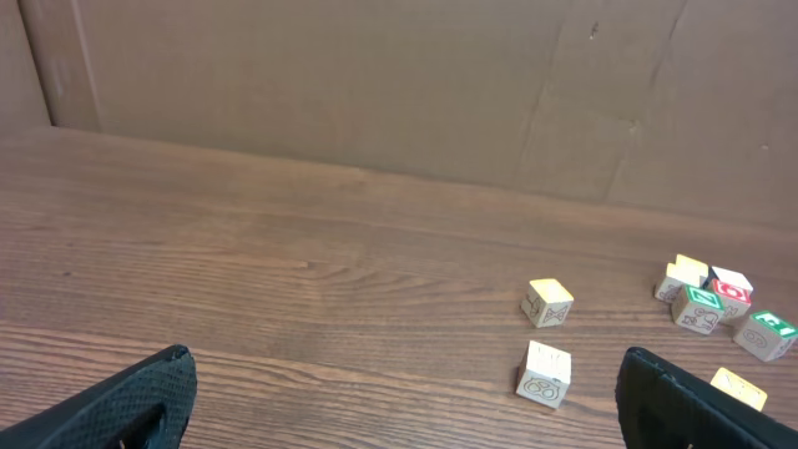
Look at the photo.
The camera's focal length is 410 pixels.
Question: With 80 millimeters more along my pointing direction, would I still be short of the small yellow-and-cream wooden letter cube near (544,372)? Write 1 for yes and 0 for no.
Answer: 1

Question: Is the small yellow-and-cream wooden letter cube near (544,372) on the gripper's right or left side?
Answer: Right.

